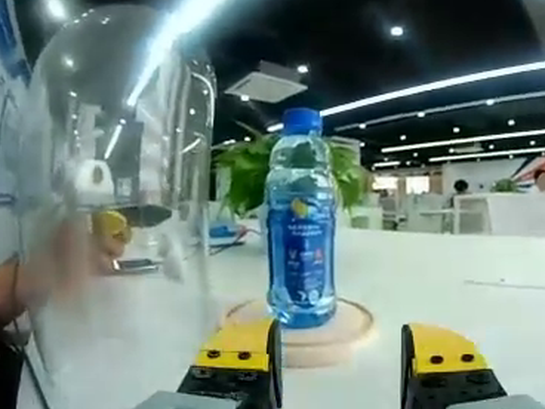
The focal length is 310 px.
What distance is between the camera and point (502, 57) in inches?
108.22

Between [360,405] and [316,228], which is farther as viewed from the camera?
[316,228]

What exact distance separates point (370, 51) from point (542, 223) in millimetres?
2914

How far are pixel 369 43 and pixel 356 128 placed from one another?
2134mm

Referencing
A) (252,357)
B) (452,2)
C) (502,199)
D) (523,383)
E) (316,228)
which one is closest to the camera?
(252,357)

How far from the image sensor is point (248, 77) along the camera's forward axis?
12.597 ft

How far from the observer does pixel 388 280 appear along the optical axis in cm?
48.8

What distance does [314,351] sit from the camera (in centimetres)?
23.9

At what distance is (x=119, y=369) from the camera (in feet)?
0.671

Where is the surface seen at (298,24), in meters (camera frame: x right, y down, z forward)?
(0.199, -1.906, 2.950)

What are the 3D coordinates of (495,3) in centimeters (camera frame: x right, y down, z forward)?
(205.4, -194.7, 198.3)

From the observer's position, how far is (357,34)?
3000mm

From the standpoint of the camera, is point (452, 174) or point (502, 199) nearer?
point (502, 199)

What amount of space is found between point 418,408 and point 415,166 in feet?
17.594

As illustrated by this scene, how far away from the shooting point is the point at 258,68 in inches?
148.22

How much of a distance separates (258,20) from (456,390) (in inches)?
137.76

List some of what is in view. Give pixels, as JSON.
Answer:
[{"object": "glass cover", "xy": [111, 156]}]

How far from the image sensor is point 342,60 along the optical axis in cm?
351.6
